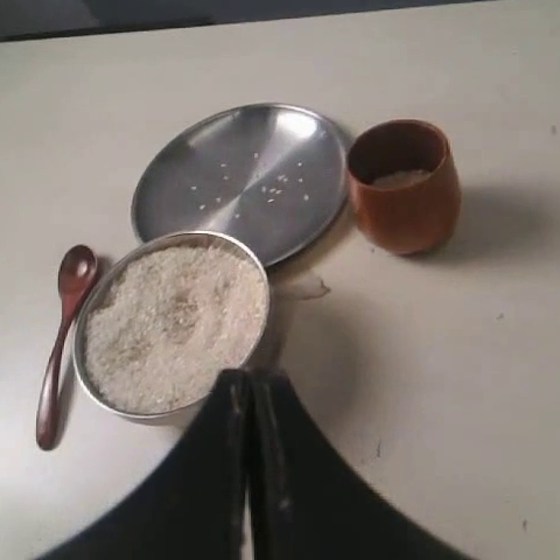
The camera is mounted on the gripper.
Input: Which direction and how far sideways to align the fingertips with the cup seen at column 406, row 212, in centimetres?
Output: right 9.9
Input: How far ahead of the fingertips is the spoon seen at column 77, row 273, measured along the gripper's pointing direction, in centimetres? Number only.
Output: 36.2
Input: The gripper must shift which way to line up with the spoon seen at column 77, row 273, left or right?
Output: left
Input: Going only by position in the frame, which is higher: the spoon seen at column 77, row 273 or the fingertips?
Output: the spoon seen at column 77, row 273
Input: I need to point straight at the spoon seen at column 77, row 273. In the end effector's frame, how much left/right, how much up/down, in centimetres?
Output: left 15.0 / down 11.5
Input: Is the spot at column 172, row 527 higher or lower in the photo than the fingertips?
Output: lower
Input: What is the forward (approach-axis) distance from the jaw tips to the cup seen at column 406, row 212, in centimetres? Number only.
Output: 25.1
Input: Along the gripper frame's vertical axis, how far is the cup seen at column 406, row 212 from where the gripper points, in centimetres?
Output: down 3.0
